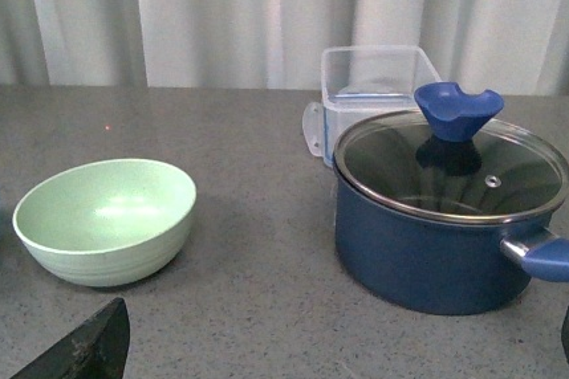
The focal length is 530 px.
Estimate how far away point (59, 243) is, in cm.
41.0
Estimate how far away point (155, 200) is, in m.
0.457
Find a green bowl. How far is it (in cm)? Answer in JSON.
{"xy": [108, 221], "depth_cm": 45.0}
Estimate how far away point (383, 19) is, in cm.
69.9
